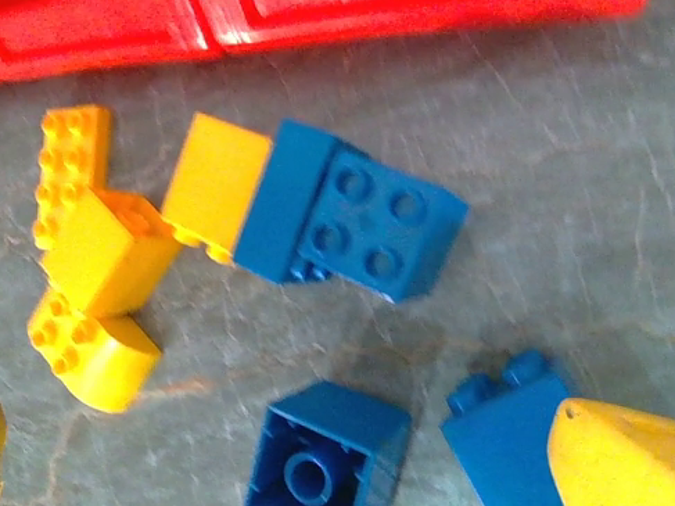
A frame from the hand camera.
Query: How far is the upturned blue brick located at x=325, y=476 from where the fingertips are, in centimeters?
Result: 7.2
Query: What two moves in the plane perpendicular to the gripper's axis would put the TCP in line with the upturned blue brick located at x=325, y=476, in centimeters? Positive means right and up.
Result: (1.3, -6.0)
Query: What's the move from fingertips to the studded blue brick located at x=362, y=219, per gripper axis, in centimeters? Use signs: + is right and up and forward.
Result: (2.2, 1.0, 6.1)
